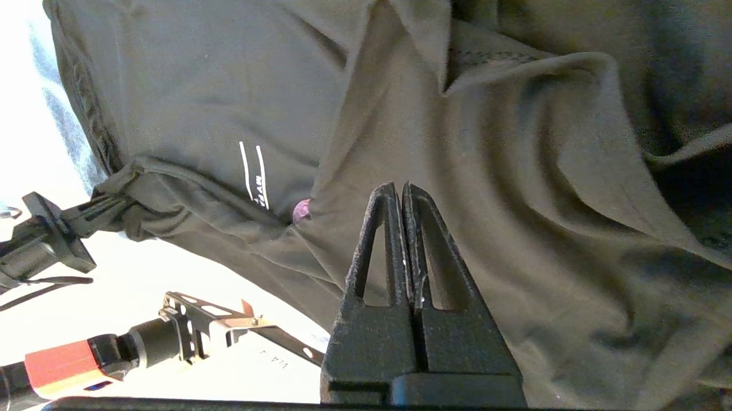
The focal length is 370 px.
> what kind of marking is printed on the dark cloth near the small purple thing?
white lines and lettering
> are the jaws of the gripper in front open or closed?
closed
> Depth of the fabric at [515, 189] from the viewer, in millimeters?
146mm.
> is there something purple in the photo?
yes, there's a small purple thing by the dark cloth.
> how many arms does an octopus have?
eight
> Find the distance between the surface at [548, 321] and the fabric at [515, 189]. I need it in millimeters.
61mm.
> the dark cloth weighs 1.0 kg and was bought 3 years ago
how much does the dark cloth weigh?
1.0 kg
